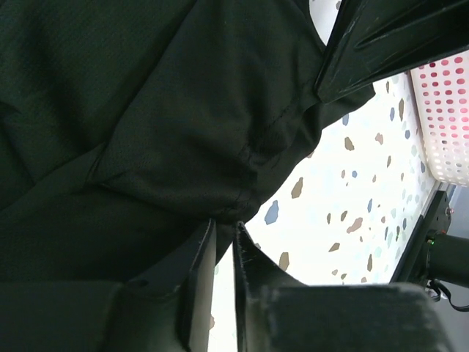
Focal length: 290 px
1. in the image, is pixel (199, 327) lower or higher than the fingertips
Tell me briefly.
Pixel (199, 327) is lower in the image.
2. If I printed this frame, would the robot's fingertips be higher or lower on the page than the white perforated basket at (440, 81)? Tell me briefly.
The robot's fingertips are lower in the frame.
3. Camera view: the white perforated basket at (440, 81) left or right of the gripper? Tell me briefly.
Hmm, right.
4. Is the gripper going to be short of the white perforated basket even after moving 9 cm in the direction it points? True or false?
true
